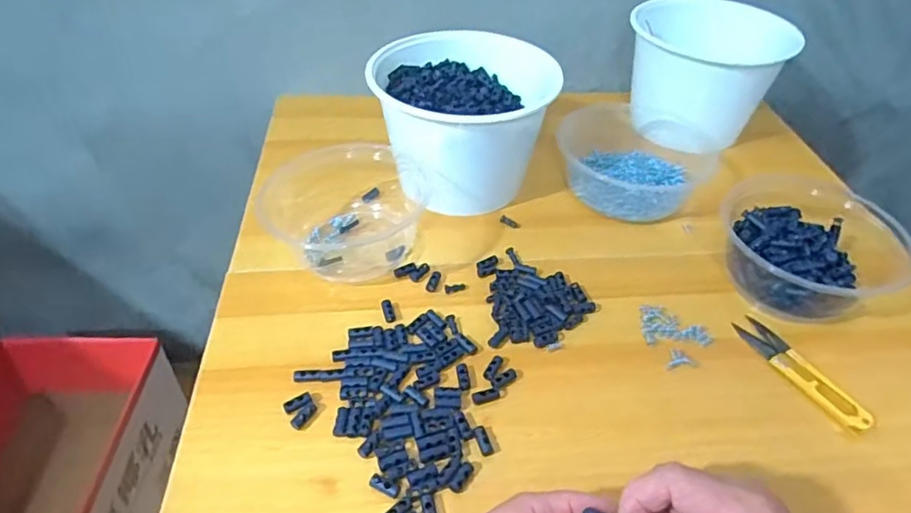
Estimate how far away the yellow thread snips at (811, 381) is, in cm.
40.6
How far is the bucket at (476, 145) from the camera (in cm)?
53.2
